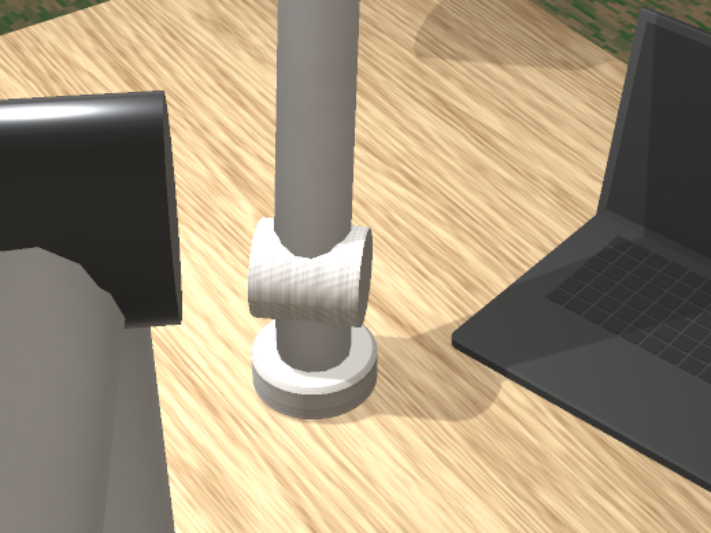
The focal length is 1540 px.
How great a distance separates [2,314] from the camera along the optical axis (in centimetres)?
55.2

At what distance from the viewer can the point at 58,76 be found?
5.258 ft

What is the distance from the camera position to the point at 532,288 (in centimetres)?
132.0

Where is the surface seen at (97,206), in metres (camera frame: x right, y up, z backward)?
(-0.093, 0.022, -0.563)

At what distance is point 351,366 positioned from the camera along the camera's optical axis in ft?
3.982

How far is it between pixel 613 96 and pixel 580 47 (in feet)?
0.323

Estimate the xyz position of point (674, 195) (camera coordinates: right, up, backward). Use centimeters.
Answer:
(27.9, 6.2, -133.7)

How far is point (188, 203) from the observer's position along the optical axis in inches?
56.51

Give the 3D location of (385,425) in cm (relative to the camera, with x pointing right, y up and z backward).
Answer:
(2.4, -12.5, -121.3)

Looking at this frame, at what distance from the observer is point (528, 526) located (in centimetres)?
113.1

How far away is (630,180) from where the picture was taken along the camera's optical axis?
1.362 meters

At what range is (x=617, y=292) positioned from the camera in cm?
131.4

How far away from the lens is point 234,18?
169.1 centimetres
